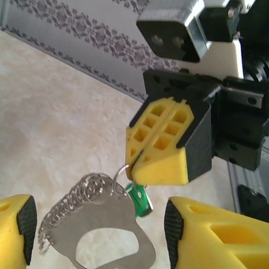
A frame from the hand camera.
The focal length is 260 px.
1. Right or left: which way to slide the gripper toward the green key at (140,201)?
right
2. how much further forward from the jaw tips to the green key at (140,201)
6.8cm
